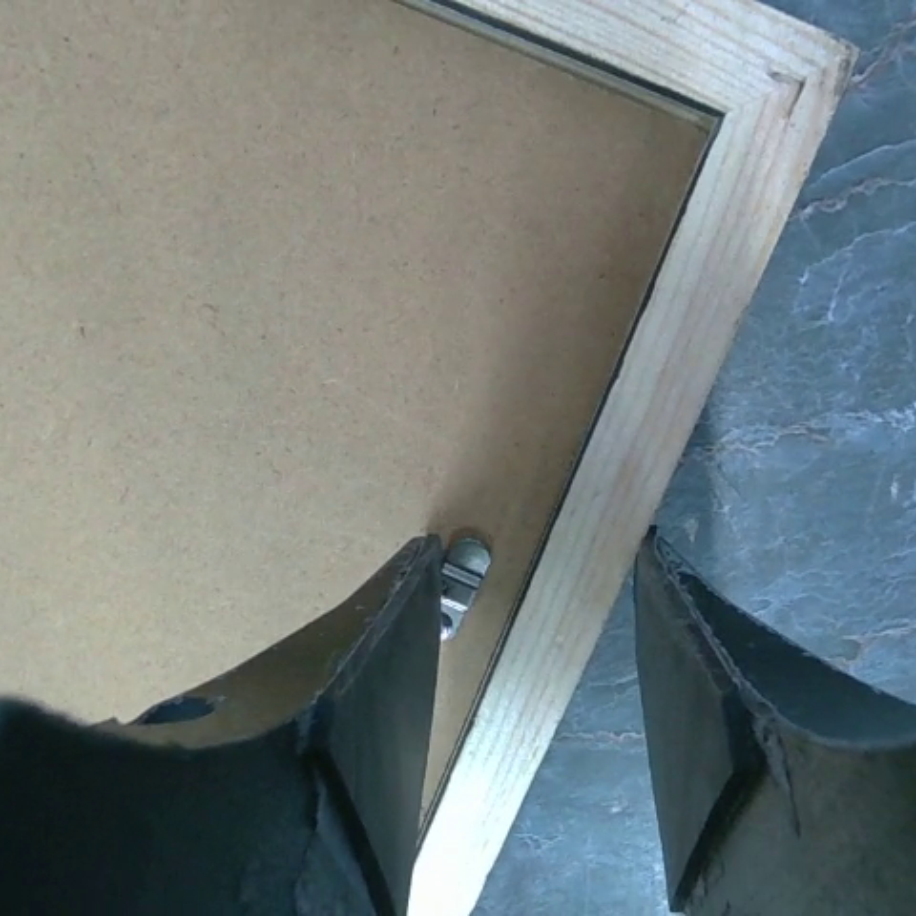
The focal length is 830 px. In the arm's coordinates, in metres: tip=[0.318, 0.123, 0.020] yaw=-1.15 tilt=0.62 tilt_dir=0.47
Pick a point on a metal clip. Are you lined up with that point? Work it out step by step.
Metal clip: at (468, 558)
Spot straight below the gripper: (538, 540)
Gap right in the picture ≈ -0.014 m
Gap up in the picture ≈ -0.005 m
Picture right, in the arm's axes = (cos(yaw), sin(yaw)) = (cos(-1.15), sin(-1.15)) = (0.408, -0.913)
Picture up, in the arm's axes = (-sin(yaw), cos(yaw)) = (0.913, 0.408)
Move = gap right × picture right + gap up × picture up = -0.014 × (0.408, -0.913) + (-0.005) × (0.913, 0.408) = (-0.010, 0.011) m
New position = tip + move = (0.318, 0.123) + (-0.010, 0.011) = (0.308, 0.134) m
Length of the move = √((-0.010)² + 0.011²) = 0.015 m
Lined up (within 0.02 m)? 0.015 < 0.02, so yes
